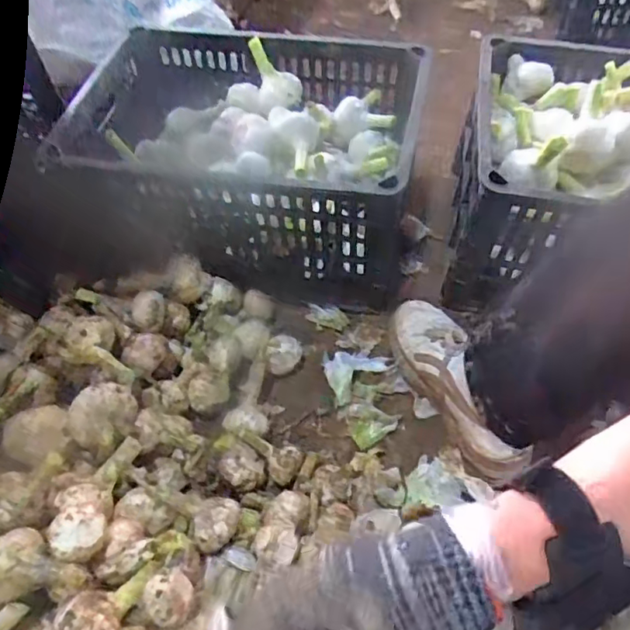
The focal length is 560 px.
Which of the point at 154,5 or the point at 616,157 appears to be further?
the point at 154,5

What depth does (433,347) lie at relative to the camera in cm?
64.9

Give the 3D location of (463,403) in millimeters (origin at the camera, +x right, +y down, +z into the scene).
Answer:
(161, 96, 608)

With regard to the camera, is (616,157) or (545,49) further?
(545,49)

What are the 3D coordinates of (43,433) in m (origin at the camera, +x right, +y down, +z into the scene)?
(-0.277, 0.121, 0.572)

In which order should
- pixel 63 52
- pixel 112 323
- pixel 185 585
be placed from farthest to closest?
1. pixel 63 52
2. pixel 112 323
3. pixel 185 585

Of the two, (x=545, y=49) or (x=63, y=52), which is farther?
(x=63, y=52)

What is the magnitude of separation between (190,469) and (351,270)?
1.015 feet

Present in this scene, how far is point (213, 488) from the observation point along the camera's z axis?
0.643 metres

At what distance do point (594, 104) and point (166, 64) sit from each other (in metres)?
0.589

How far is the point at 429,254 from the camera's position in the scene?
0.813m

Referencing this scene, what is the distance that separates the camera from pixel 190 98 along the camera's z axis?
87.8 cm

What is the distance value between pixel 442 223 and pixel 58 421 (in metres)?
0.640

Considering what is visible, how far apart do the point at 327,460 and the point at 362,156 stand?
393 millimetres

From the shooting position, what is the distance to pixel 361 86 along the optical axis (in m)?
0.782

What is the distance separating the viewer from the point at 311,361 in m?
0.749

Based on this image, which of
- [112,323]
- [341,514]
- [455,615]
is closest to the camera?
[455,615]

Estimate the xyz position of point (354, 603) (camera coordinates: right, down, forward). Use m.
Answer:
(0.018, 0.133, 0.258)

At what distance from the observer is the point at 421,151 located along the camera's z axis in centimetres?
103.1

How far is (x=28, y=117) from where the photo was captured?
0.707m

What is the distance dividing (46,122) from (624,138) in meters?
0.693

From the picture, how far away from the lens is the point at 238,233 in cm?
71.0

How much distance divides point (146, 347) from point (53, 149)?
0.829ft
